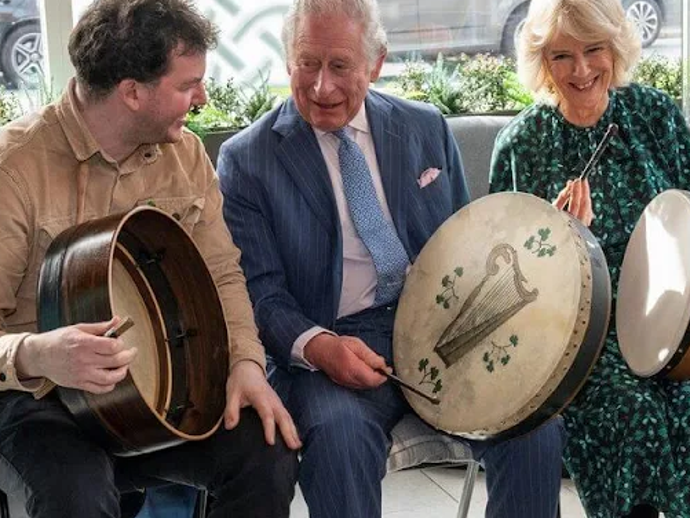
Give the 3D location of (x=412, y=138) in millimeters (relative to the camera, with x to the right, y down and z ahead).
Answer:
(144, -257, 2902)

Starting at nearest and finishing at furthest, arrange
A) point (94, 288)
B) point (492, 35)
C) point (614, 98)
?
1. point (94, 288)
2. point (614, 98)
3. point (492, 35)

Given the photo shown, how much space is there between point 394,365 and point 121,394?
673 mm

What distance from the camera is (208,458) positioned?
240 centimetres

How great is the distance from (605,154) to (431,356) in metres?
0.70

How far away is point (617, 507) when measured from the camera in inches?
104

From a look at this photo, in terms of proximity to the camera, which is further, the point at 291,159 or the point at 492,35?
the point at 492,35

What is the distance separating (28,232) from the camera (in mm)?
2409

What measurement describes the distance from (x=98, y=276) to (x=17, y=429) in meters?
0.35

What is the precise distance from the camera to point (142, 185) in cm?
254

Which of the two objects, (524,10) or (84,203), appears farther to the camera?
(524,10)

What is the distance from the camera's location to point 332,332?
266 centimetres

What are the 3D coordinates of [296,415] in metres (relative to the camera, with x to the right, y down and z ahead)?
(-0.09, 0.30, 2.60)

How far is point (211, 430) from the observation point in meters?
2.39

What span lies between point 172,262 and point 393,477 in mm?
1699

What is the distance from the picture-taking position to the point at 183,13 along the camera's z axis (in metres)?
2.44

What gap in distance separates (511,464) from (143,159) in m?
0.90

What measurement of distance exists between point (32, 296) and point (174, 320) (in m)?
0.26

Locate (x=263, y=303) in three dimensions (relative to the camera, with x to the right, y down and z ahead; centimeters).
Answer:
(-16, 9, 275)

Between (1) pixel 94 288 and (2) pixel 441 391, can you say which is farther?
(2) pixel 441 391

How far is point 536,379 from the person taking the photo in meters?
2.39

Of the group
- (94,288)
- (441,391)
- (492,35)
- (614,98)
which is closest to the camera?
(94,288)

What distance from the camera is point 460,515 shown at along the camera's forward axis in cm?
304
